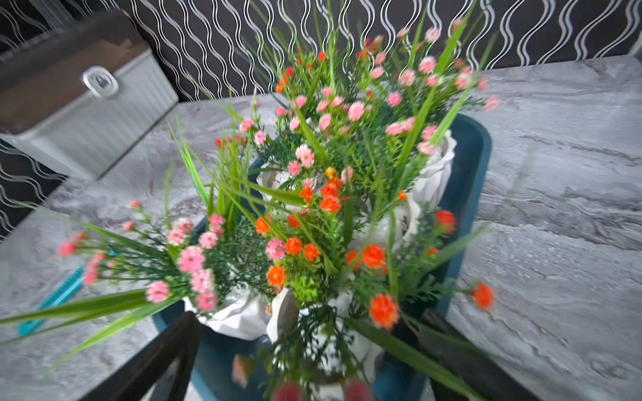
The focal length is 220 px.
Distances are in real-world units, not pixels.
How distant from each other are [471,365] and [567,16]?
580mm

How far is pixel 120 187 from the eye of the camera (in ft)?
1.530

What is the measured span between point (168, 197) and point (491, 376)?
1.560 feet

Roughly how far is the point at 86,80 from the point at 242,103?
31.0 cm

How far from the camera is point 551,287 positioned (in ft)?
0.693

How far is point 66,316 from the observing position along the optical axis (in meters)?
0.126

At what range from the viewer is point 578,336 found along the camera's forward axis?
18.8 cm

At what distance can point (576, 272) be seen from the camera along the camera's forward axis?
21.3 centimetres

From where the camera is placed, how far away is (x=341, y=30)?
1.538 ft

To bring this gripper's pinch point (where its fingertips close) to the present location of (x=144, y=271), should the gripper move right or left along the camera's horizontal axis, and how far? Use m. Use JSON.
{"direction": "left", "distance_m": 0.125}

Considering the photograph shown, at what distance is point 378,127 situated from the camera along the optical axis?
0.551 ft

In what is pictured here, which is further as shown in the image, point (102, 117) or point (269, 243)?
point (102, 117)

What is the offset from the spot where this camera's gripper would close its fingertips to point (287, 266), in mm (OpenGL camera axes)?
(-14, 17, -21)

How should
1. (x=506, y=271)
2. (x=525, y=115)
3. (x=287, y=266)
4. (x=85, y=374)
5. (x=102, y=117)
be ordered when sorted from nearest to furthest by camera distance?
(x=287, y=266) < (x=506, y=271) < (x=85, y=374) < (x=525, y=115) < (x=102, y=117)

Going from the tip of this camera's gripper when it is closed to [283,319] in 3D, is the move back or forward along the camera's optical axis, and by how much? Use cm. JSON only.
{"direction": "forward", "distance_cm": 7.3}

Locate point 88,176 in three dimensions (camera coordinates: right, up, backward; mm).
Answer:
(-496, 42, -497)

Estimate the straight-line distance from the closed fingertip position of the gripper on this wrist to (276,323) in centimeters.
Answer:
7.9

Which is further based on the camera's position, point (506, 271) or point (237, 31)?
point (237, 31)

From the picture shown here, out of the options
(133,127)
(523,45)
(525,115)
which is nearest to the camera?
(525,115)

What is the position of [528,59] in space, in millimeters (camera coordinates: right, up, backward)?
(406, 241, -421)

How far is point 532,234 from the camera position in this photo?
24.1 centimetres

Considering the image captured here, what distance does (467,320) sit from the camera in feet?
0.694

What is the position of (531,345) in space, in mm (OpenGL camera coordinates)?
(187, -118, -192)

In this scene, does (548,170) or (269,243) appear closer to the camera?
(269,243)

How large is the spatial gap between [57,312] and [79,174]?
538 millimetres

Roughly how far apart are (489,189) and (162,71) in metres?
0.772

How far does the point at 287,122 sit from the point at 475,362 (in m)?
0.180
